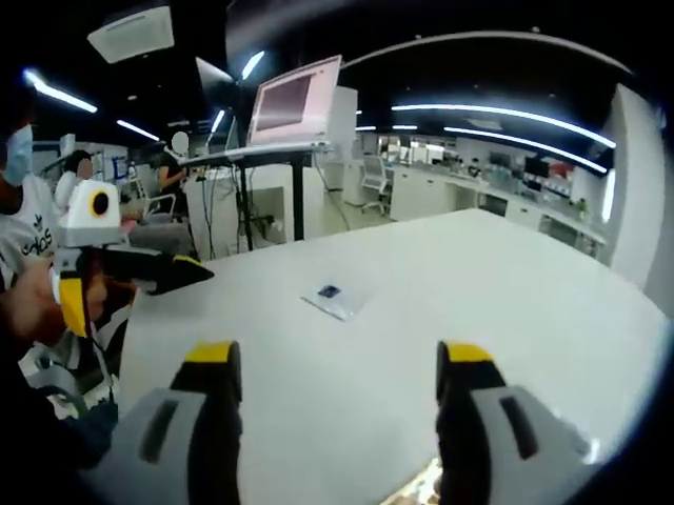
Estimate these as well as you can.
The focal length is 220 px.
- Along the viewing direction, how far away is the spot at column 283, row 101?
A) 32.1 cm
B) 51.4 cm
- B) 51.4 cm
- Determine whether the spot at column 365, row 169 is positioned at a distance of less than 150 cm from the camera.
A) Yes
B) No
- B) No
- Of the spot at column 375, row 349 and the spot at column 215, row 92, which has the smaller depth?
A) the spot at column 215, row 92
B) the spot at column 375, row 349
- B) the spot at column 375, row 349
